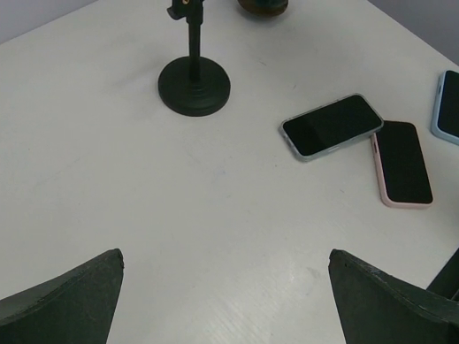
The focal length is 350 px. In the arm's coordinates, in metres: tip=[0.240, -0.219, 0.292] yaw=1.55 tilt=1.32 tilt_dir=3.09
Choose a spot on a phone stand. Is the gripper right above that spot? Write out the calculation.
Phone stand: at (195, 86)
Where the gripper would land: (203, 332)
Gap right in the picture: about -0.023 m
Gap up in the picture: about 0.353 m
Picture right, in the arm's axes = (cos(yaw), sin(yaw)) = (cos(1.55), sin(1.55)) = (0.021, 1.000)
Picture up, in the arm's axes = (-sin(yaw), cos(yaw)) = (-1.000, 0.021)
Move = gap right * picture right + gap up * picture up = -0.023 * (0.021, 1.000) + 0.353 * (-1.000, 0.021) = (-0.353, -0.016) m
Target = tip + move = (0.240, -0.219) + (-0.353, -0.016) = (-0.113, -0.235) m
Length of the move = sqrt((-0.353)^2 + (-0.016)^2) = 0.353 m
Lined up (within 0.02 m)? 0.353 >= 0.02, so no
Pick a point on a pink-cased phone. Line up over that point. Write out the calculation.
Pink-cased phone: at (387, 201)
Where the gripper would land: (203, 332)
Gap right in the picture: about 0.255 m
Gap up in the picture: about 0.178 m
Picture right, in the arm's axes = (cos(yaw), sin(yaw)) = (cos(1.55), sin(1.55)) = (0.021, 1.000)
Picture up, in the arm's axes = (-sin(yaw), cos(yaw)) = (-1.000, 0.021)
Move = gap right * picture right + gap up * picture up = 0.255 * (0.021, 1.000) + 0.178 * (-1.000, 0.021) = (-0.173, 0.259) m
Target = tip + move = (0.240, -0.219) + (-0.173, 0.259) = (0.067, 0.040) m
Length of the move = sqrt((-0.173)^2 + 0.259^2) = 0.311 m
Lined up before the move (within 0.02 m)? 0.311 >= 0.02, so no
